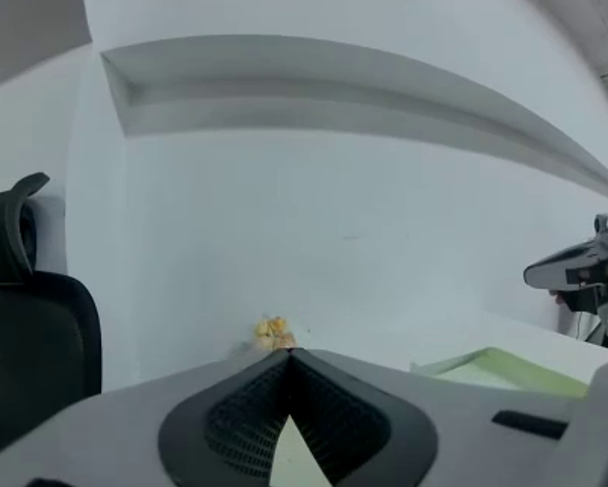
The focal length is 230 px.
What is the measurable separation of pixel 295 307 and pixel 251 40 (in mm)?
632

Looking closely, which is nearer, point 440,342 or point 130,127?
point 130,127

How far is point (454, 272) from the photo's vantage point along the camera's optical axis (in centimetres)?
68.8

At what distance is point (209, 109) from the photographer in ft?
1.62

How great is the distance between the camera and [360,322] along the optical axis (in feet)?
2.02

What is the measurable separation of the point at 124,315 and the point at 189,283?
18.3 cm

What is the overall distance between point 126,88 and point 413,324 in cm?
105.9

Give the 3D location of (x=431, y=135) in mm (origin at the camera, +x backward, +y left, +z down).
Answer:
(-643, -416, -343)

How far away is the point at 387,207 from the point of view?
0.62m

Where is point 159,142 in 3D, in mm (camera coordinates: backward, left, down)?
(-471, 356, -248)

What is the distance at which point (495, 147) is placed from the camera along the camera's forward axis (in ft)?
2.37

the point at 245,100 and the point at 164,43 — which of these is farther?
the point at 245,100

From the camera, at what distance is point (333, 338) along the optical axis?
59.9 cm

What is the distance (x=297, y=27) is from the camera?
37.2cm

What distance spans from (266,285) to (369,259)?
28.2cm

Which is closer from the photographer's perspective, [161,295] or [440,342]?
[161,295]

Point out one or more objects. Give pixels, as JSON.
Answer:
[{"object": "pale green slab", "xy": [513, 369]}]

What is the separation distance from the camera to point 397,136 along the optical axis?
2.013 feet
